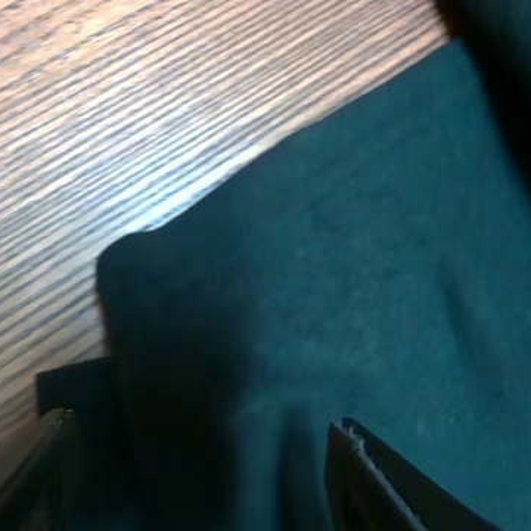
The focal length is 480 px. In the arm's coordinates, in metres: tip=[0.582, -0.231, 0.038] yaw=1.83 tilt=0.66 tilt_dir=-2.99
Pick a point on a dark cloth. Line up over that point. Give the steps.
Dark cloth: at (413, 282)
Going straight down, the gripper lands at: (191, 417)
Error right in the image ≈ 0.066 m
Error up in the image ≈ 0.039 m
Image right, in the arm's axes = (cos(yaw), sin(yaw)) = (cos(1.83), sin(1.83)) = (-0.256, 0.967)
Image up, in the arm's axes = (-sin(yaw), cos(yaw)) = (-0.967, -0.256)
Move = error right × image right + error up × image up = 0.066 × (-0.256, 0.967) + 0.039 × (-0.967, -0.256) = (-0.055, 0.054) m
Goal = tip + move = (0.582, -0.231) + (-0.055, 0.054) = (0.527, -0.177) m
Length of the move = √((-0.055)² + 0.054²) = 0.077 m
Already lined up (within 0.02 m)? 0.077 ≥ 0.02, so no
